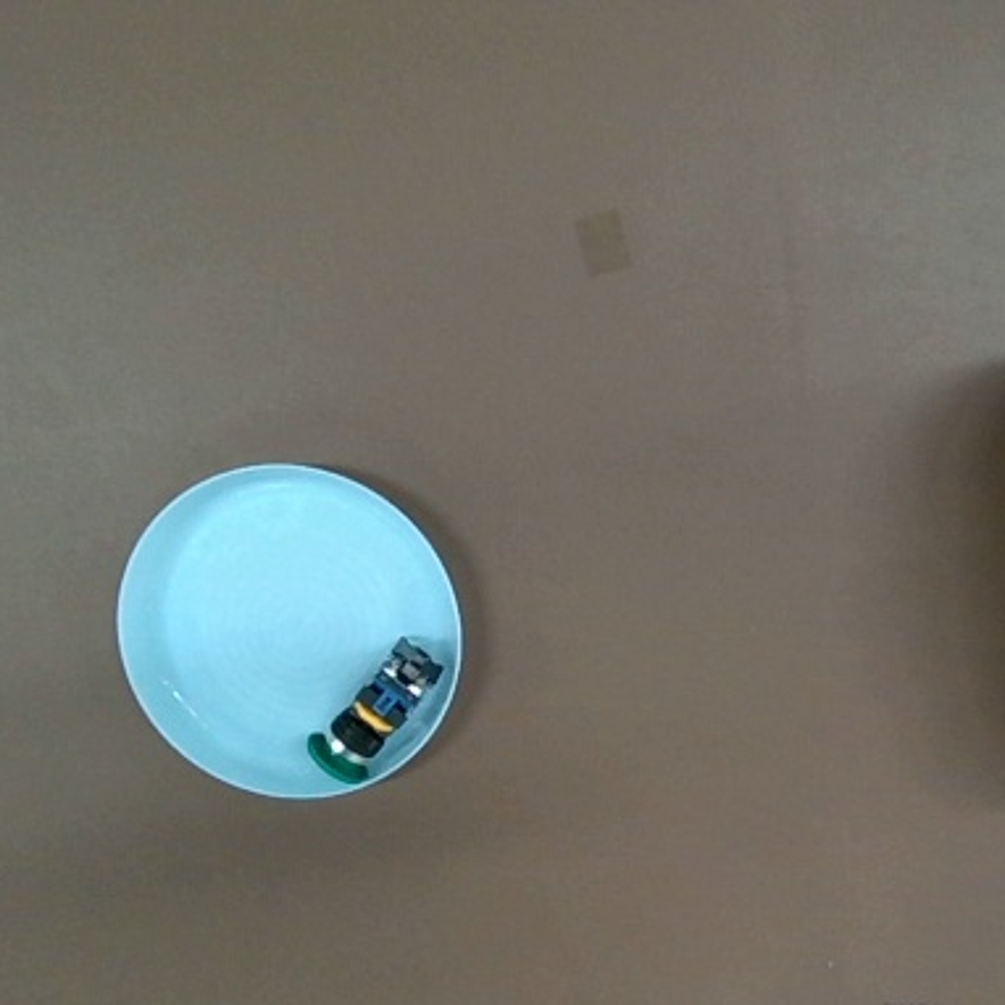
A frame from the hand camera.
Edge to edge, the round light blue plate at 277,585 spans 7.4 inches.
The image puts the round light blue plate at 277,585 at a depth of 22.2 inches.
